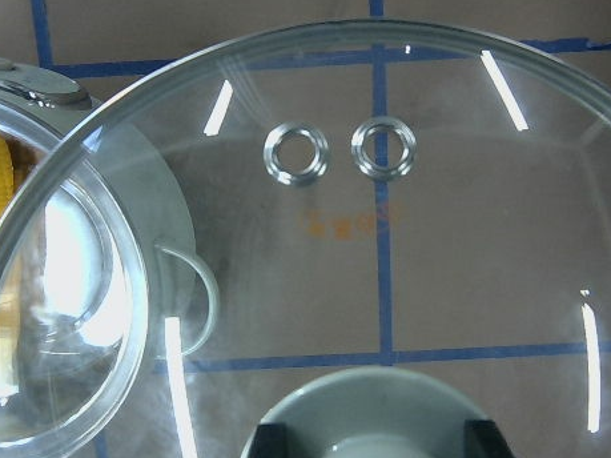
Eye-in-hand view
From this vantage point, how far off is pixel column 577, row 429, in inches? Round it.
18 in.
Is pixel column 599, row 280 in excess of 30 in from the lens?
No.
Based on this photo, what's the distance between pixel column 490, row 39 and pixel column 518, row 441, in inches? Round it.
13 in.
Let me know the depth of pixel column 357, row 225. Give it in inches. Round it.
18 in.
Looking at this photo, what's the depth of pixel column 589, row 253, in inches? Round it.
17 in.
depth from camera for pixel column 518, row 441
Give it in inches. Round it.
17 in.
